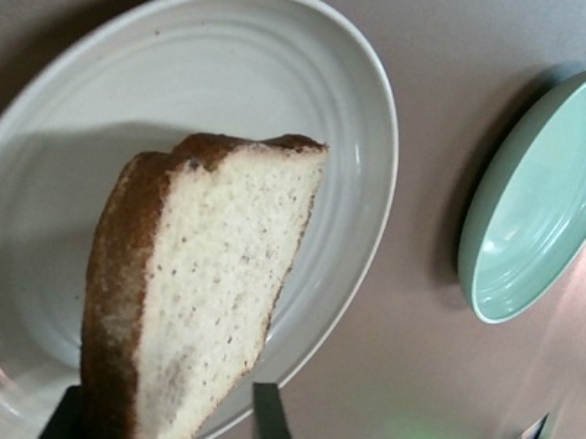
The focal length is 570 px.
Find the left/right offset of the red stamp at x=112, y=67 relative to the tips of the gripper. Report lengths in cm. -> Red stamp not found.
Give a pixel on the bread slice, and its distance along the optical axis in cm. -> x=199, y=290, 14.8 cm
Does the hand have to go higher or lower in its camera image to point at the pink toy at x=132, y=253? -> Not in the image.
